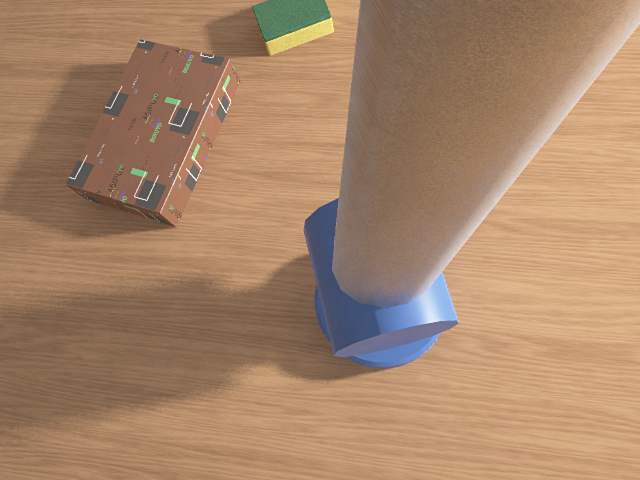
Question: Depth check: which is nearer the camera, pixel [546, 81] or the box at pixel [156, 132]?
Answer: Pixel [546, 81].

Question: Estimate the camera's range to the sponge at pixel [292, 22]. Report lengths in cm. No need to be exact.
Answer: 67 cm.

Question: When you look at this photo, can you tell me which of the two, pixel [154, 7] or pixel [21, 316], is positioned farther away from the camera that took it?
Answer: Pixel [154, 7].

